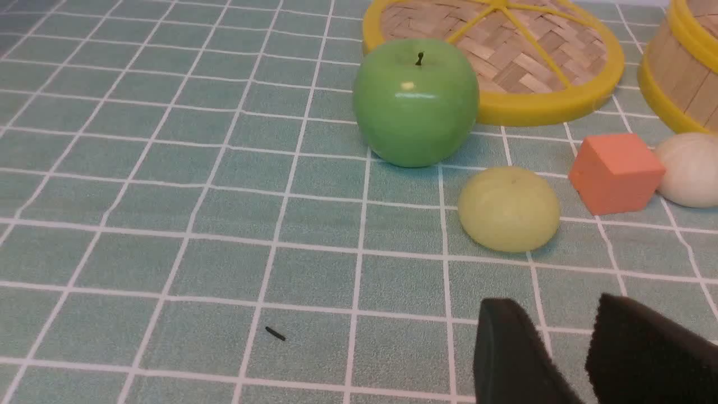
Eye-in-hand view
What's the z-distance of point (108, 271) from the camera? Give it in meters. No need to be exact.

Somewhere near 0.26 meters.

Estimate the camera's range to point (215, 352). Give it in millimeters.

About 237 millimeters.

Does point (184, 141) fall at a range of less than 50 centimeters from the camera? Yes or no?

yes

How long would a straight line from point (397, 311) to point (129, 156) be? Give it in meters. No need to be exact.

Around 0.20 meters, point to point.

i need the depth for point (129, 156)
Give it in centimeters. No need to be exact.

Close to 33 centimeters.

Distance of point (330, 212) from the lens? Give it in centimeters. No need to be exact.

That's 31 centimeters.

